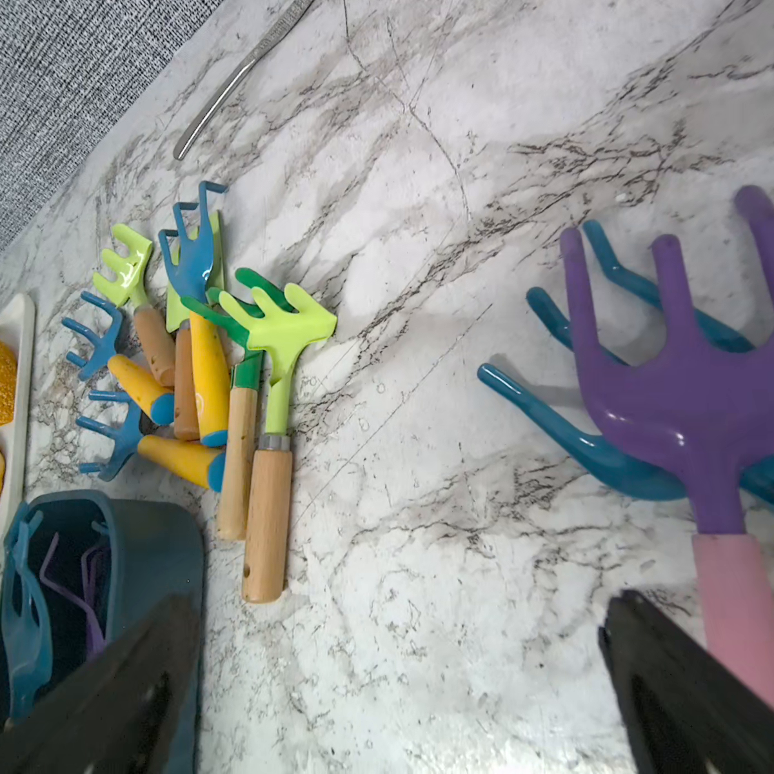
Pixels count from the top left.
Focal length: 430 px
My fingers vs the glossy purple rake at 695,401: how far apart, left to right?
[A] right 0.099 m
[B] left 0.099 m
[A] right 0.099 m

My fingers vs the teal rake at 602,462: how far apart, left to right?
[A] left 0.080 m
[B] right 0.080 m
[B] right 0.080 m

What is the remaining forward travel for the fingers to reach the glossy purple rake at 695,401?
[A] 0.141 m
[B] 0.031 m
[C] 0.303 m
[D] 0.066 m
[D] 0.066 m

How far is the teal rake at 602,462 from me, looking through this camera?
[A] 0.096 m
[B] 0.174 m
[B] 0.174 m

